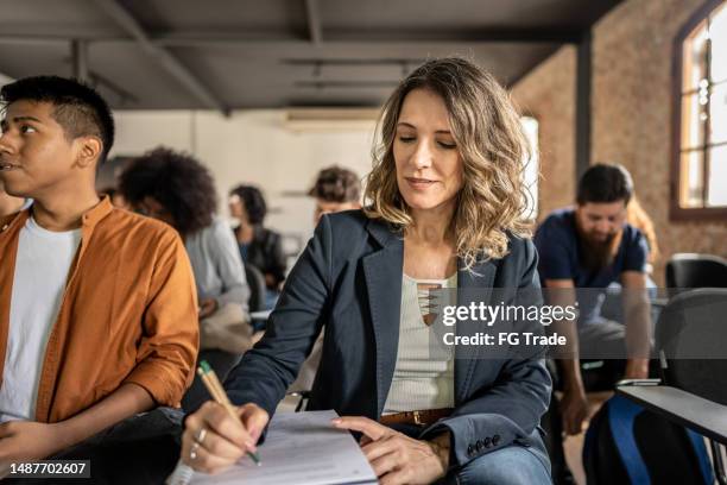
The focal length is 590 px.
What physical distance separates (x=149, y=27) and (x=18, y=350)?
5356 millimetres

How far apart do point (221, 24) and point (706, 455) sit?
552cm

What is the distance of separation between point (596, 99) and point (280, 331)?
5.62 m

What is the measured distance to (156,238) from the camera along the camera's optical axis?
1416mm

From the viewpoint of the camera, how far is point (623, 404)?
1702 millimetres

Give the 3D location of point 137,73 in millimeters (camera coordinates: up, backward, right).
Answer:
(2319, -8016, -3100)

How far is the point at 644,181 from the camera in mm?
5004

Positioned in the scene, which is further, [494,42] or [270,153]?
[270,153]

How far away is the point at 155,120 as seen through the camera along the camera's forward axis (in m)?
10.6

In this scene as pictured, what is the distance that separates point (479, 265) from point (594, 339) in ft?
5.45

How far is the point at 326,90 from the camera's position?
8.96 meters

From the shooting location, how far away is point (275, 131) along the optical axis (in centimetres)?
1062

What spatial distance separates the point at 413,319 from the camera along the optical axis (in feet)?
4.17

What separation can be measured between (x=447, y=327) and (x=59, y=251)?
36.3 inches

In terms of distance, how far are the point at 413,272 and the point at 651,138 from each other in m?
4.29

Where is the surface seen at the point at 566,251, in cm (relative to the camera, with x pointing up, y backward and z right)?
(-4, -270, 93)

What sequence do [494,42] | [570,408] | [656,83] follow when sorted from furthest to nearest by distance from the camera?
1. [494,42]
2. [656,83]
3. [570,408]

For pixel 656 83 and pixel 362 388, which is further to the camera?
pixel 656 83

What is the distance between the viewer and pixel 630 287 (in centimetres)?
271

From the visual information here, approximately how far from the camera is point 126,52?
7.06 m

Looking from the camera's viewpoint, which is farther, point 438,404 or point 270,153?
point 270,153

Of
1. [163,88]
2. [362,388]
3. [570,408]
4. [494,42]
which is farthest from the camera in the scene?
[163,88]

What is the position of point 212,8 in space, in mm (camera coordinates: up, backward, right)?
(2167, -5434, -1406)
